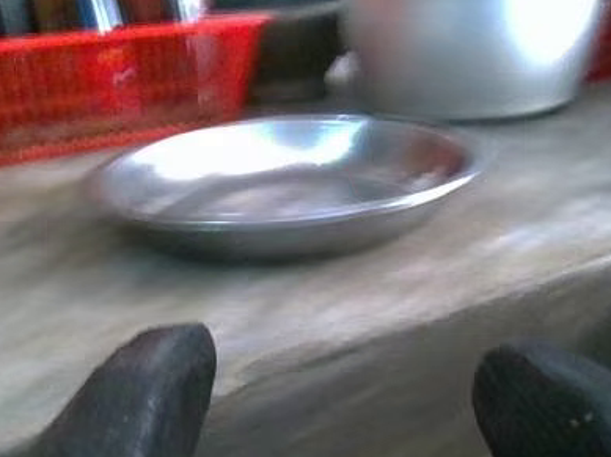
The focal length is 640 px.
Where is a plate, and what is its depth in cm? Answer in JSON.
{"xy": [281, 187], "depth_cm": 34.5}
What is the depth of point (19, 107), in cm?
44.9
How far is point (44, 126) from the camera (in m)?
0.465
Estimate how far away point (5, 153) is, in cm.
46.1
